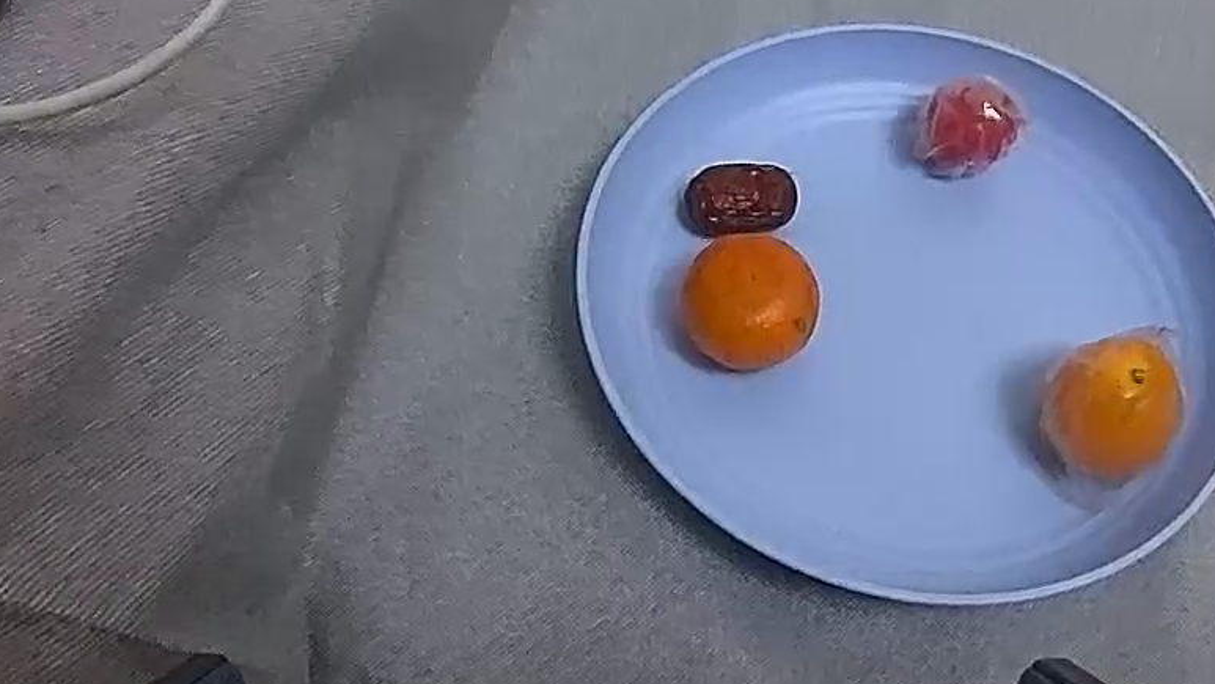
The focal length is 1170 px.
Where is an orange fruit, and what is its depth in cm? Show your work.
Pixel: (745, 296)
Endpoints: (681, 301), (818, 301)
Size in pixels = 818 - 681 = 137 px
Real size: about 3.7 cm
Depth = focal length * real size / size in pixels = 1170 * 3.7 / 137 = 31.6 cm
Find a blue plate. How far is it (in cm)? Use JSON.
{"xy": [893, 466], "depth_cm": 31.5}
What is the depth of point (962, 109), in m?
0.347
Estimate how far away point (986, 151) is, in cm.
35.1
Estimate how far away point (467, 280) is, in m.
0.342
